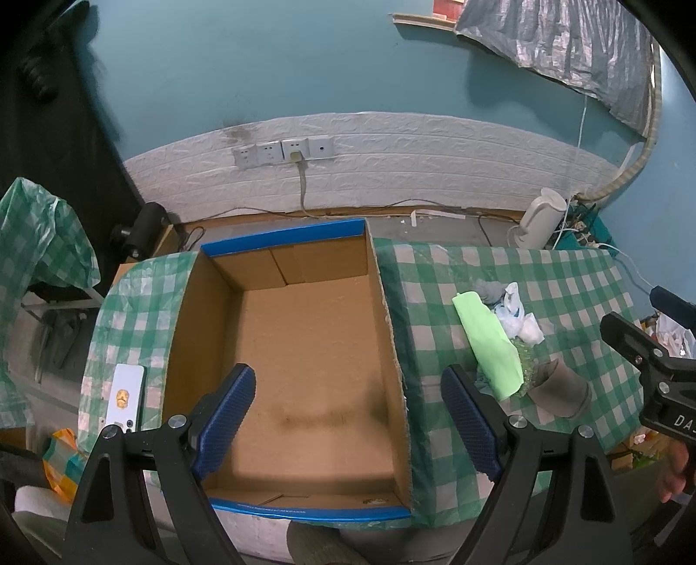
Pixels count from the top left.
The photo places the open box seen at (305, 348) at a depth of 13.7 inches.
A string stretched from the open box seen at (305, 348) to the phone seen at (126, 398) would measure 12.6 inches.
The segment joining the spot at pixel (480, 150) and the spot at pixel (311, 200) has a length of 25.4 inches.
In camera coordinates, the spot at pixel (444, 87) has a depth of 22.1 inches.
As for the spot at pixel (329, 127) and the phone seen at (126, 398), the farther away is the spot at pixel (329, 127).
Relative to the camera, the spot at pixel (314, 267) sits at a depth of 14.6 inches.
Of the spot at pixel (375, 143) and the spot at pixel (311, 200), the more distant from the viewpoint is the spot at pixel (311, 200).
